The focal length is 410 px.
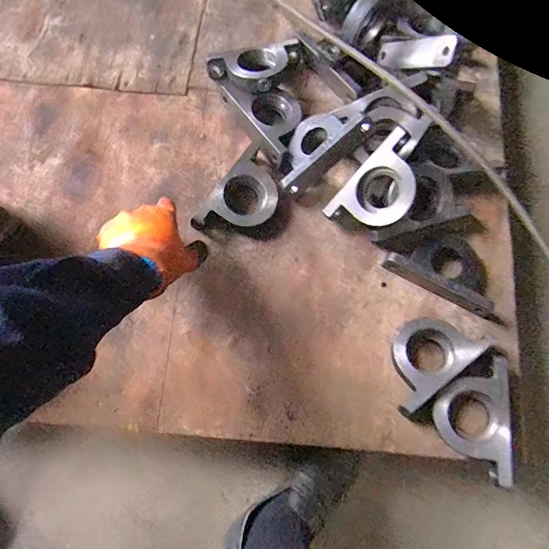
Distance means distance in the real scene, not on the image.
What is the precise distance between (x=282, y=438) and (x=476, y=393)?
0.838 feet

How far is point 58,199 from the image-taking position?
0.61 m

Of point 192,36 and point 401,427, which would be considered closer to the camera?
point 401,427

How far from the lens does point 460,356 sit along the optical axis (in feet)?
1.72

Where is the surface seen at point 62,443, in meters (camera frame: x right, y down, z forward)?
(-0.255, 0.203, 0.493)

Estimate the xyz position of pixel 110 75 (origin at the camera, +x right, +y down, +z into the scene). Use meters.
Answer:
(-0.269, -0.326, 0.671)

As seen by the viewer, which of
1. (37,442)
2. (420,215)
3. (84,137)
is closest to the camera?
(37,442)

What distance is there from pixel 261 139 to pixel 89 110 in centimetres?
28.5

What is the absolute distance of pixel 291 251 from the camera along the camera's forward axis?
1.976 ft

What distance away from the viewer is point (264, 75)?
622 millimetres

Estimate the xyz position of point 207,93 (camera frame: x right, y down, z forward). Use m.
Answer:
(-0.109, -0.293, 0.663)

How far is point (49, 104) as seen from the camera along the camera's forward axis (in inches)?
26.00

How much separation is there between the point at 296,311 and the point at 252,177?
0.21 metres

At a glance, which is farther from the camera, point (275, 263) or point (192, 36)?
point (192, 36)

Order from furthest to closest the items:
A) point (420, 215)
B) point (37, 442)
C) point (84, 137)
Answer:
point (84, 137), point (420, 215), point (37, 442)

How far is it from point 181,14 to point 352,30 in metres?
0.30

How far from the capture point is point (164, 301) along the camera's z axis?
57.4cm

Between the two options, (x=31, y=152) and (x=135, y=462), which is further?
(x=31, y=152)

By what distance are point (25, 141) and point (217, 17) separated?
380 millimetres

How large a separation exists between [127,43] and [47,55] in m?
0.13

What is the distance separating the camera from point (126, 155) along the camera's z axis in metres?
0.63

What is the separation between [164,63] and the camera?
2.227 ft

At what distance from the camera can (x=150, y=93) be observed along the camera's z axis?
0.67 meters
